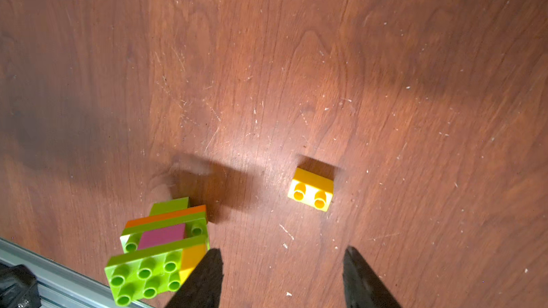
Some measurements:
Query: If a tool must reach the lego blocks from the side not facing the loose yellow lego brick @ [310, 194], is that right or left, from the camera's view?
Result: left
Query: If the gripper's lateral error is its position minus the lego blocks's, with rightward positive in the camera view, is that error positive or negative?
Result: positive
